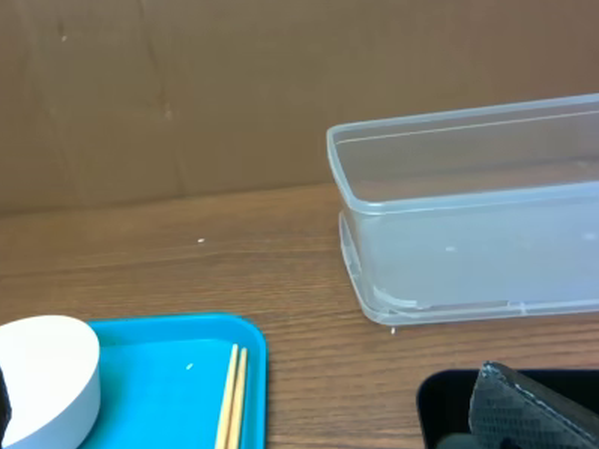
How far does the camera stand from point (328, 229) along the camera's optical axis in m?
0.531

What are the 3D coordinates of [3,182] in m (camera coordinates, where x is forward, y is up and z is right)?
(0.625, 0.058, -0.409)

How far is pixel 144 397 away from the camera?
33.2 centimetres

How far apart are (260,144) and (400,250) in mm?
304

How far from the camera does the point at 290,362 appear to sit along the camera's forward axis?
35.9cm

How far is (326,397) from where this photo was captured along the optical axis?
1.078ft

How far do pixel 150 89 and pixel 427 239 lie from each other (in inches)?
15.19

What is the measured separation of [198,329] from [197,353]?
0.066 feet

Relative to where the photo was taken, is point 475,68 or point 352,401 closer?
point 352,401

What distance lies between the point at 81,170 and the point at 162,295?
27.4 centimetres

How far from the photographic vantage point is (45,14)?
1.704ft

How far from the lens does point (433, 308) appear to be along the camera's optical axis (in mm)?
385

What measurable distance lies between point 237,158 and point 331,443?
1.304 ft

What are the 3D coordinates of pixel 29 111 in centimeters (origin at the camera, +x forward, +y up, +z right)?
(57.6, 14.3, -34.3)

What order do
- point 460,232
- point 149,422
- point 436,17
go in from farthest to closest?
point 436,17 > point 460,232 > point 149,422

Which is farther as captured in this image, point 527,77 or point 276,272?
point 527,77

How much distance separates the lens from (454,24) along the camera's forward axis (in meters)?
0.547

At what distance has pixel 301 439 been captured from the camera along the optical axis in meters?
0.301

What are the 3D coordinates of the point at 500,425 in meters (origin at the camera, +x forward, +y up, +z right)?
(0.091, -0.035, 0.035)

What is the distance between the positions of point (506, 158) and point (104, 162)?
47.1 cm

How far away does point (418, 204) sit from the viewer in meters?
0.331

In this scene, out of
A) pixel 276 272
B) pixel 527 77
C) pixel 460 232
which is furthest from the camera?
pixel 527 77
